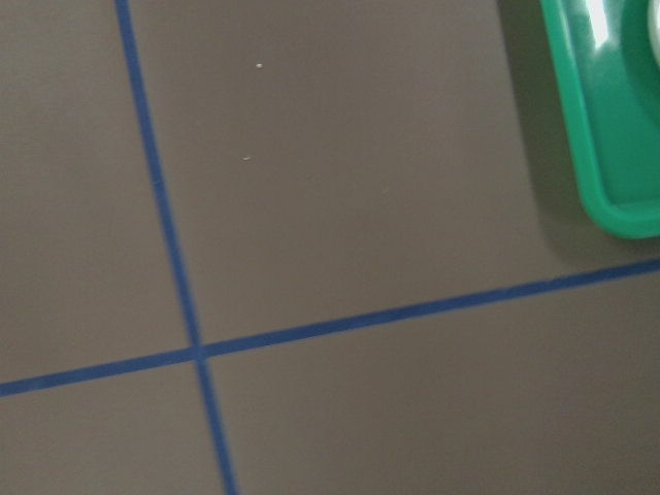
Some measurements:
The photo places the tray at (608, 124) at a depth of 36.1 cm.
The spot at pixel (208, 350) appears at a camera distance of 37.9 cm.
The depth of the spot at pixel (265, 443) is 37.9 cm.
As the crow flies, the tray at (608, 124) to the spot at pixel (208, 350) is 33.7 cm.
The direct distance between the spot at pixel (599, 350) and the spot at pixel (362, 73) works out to 27.3 cm.
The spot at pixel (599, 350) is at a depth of 37.6 cm.
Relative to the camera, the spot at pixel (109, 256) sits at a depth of 37.9 cm.
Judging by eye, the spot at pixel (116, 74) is 38.0 cm from the camera.
